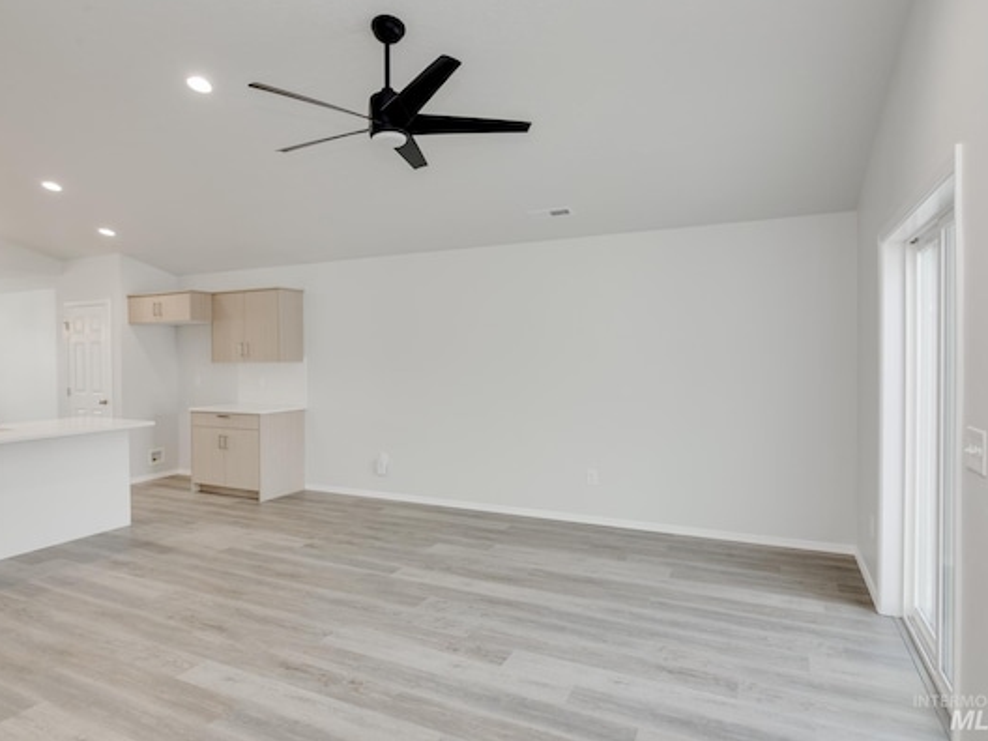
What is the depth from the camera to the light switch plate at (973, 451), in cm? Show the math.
Opposite edges: (975, 427), (975, 473)
Real span across the line of sight ≈ 13.8 cm
Apparent span = 473 - 427 = 46 px
Focal length ≈ 590 px
Depth = focal length * real span / apparent span = 590 * 13.8 / 46 = 177.0 cm
